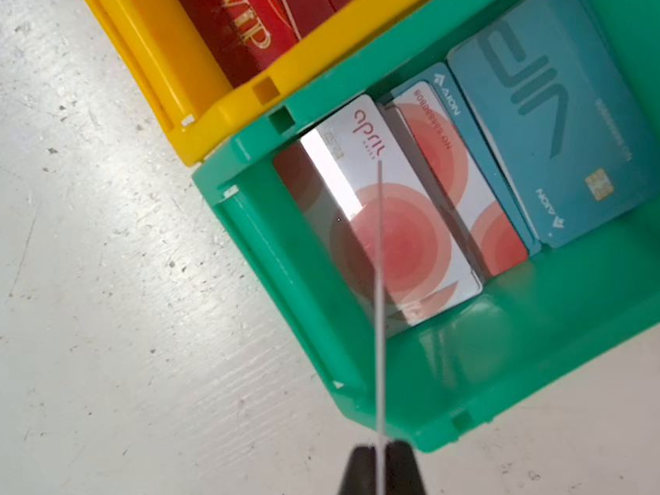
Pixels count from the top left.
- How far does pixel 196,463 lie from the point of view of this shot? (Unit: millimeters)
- 302 millimeters.
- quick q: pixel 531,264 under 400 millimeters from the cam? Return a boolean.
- True
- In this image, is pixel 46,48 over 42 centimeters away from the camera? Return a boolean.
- False
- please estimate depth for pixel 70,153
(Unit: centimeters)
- 26.3 centimeters.
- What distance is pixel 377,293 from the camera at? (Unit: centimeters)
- 23.4 centimeters.
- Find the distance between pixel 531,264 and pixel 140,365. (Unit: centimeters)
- 19.9 centimeters.
